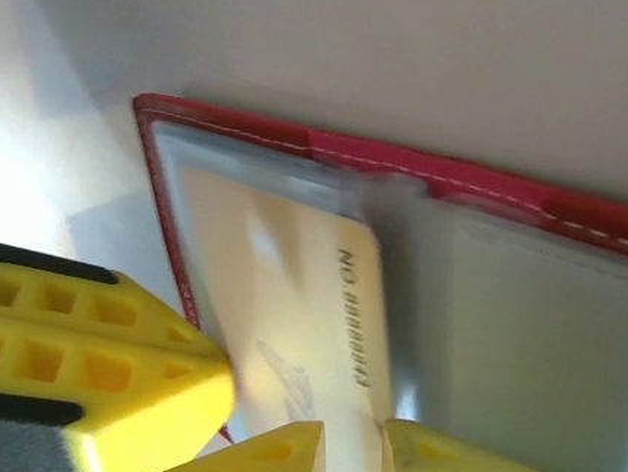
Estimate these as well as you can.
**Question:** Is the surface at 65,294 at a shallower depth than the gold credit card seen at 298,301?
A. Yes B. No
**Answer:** B

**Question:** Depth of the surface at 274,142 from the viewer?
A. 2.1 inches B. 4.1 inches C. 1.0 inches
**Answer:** B

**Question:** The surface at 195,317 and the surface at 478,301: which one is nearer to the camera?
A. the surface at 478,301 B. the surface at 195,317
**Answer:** A

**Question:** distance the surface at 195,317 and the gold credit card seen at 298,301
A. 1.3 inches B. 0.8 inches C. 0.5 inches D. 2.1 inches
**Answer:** D

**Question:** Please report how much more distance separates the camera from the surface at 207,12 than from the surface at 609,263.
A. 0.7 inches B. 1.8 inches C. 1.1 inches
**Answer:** B

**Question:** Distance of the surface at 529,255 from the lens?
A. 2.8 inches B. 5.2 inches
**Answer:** A

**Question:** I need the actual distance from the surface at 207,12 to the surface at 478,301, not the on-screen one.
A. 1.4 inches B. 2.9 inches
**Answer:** B

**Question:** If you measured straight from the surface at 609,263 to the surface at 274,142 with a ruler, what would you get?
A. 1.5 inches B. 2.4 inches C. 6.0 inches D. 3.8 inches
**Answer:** B

